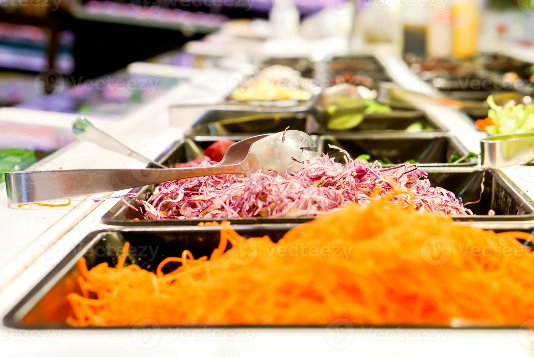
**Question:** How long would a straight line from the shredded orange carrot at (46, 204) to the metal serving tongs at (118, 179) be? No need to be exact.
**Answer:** 63 millimeters

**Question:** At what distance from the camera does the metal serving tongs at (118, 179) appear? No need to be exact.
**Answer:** 504 millimeters

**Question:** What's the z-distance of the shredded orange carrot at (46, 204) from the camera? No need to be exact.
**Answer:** 523 millimeters

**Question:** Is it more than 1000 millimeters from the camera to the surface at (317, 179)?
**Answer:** nope

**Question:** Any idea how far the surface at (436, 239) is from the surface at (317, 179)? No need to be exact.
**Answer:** 136 millimeters

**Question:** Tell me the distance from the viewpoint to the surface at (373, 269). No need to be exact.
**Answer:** 390 millimeters

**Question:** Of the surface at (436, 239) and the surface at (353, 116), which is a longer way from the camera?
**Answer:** the surface at (353, 116)

